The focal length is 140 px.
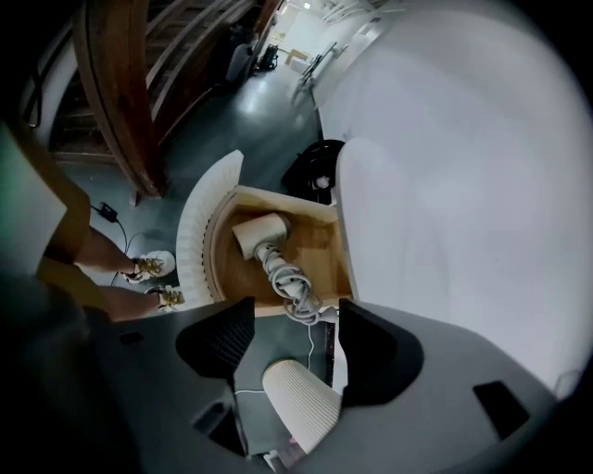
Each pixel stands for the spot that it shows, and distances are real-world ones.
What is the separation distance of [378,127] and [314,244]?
965 millimetres

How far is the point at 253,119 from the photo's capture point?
1.060 meters

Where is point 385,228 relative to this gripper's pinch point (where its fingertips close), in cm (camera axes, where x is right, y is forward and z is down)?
(14.5, 9.1, -6.3)

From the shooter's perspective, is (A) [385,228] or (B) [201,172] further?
(B) [201,172]

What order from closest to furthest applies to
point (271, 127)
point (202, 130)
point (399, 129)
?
point (399, 129)
point (202, 130)
point (271, 127)

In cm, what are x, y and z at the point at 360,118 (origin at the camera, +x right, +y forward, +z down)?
(49.9, 86.6, -91.3)

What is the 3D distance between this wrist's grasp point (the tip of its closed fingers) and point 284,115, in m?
1.799

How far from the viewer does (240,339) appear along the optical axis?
7.2 centimetres

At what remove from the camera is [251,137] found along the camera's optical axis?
3.263 feet

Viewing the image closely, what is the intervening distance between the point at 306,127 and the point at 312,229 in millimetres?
1542

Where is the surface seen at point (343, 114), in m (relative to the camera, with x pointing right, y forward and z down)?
(0.435, 1.062, -1.149)

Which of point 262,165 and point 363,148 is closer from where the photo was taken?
point 363,148

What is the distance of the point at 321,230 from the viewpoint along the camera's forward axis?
1.265ft

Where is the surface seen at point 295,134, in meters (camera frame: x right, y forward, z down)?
(-0.026, 1.232, -1.000)

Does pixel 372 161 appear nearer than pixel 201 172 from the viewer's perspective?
Yes

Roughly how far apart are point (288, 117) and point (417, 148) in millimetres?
1358

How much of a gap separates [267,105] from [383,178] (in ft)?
5.623

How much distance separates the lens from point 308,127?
53.87 inches

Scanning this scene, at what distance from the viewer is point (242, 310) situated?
8.0 centimetres

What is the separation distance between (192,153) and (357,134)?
1208 millimetres

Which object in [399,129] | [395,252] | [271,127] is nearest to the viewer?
[395,252]

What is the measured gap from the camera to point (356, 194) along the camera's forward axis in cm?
18.6

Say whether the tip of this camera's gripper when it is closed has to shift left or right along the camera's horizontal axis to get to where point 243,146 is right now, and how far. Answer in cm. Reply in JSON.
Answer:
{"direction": "left", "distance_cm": 41.3}

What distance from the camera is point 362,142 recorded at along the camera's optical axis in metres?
0.253

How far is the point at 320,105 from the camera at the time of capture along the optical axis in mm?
1498

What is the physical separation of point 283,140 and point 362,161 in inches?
47.11
